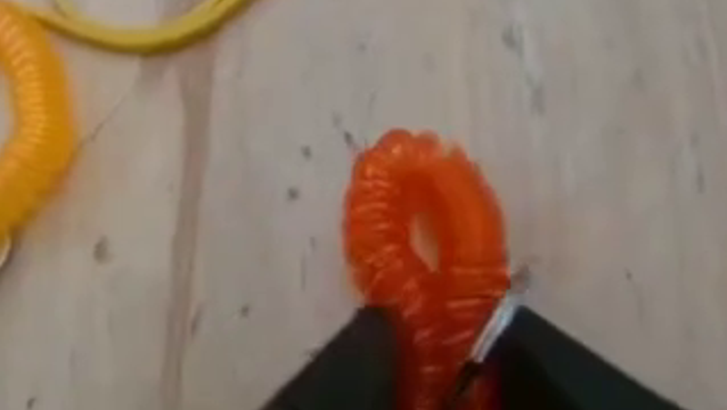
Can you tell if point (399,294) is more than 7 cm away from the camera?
Yes.
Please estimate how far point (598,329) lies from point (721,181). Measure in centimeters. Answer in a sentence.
distance from point (598,329) to point (721,181) is roughly 3.3 cm
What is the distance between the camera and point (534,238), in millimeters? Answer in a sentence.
Point (534,238) sits 106 mm from the camera.
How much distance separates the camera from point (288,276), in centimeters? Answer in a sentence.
From the viewpoint of this photo, point (288,276) is 9.3 cm away.
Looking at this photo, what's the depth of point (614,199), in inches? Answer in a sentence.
Point (614,199) has a depth from the camera of 4.3 in.
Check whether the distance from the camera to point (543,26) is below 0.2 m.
Yes.
